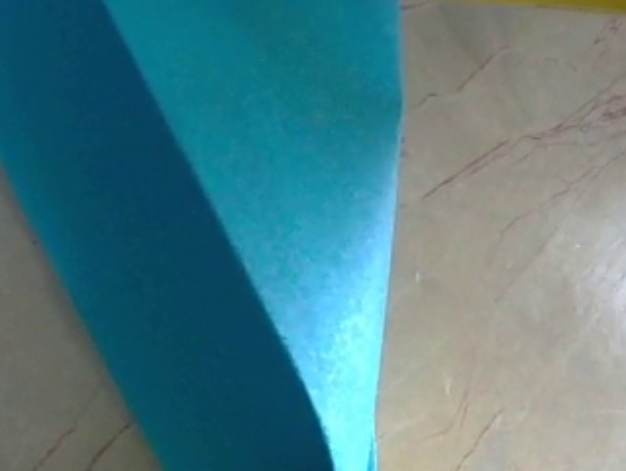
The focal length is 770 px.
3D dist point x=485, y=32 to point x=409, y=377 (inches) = 1.9
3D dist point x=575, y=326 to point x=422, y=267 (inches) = 1.3
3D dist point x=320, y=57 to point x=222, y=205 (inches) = 0.8
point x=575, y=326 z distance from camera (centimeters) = 11.8
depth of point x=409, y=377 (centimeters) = 10.1
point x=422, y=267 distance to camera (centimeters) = 10.1
